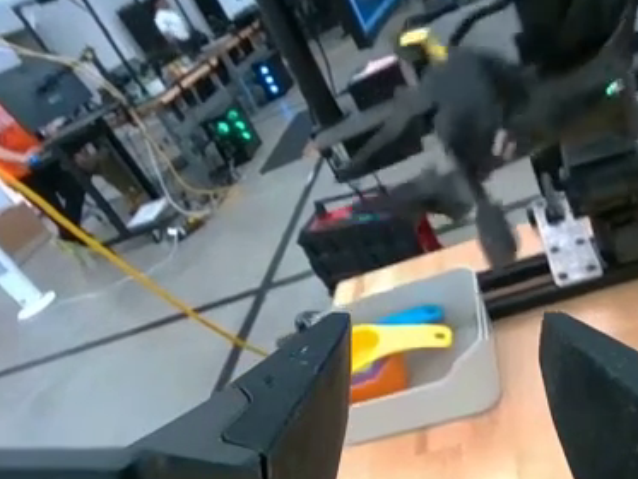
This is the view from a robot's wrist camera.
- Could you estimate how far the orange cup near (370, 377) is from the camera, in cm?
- about 55.3 cm
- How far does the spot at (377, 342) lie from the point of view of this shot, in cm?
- about 55.8 cm
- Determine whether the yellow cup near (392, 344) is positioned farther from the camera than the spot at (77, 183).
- nope
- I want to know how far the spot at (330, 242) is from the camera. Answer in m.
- about 2.105 m
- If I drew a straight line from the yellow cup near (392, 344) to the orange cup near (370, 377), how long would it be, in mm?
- about 39 mm
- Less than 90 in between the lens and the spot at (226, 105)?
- nope
